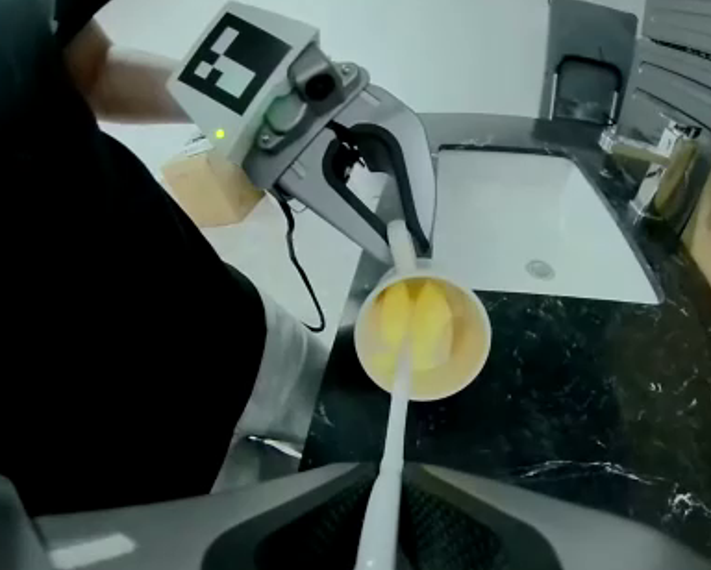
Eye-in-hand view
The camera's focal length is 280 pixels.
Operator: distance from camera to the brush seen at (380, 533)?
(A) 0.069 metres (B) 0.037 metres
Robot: (A) 0.069 metres
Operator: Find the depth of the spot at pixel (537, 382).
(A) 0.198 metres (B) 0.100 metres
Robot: (A) 0.198 metres
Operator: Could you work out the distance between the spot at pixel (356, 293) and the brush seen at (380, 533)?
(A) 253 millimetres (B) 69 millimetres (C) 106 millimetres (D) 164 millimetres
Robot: (A) 253 millimetres
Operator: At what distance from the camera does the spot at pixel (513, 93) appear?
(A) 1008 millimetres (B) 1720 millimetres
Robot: (B) 1720 millimetres
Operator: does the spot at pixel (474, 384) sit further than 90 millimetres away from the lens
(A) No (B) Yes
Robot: (B) Yes
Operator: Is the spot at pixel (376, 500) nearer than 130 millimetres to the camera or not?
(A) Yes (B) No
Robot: (A) Yes
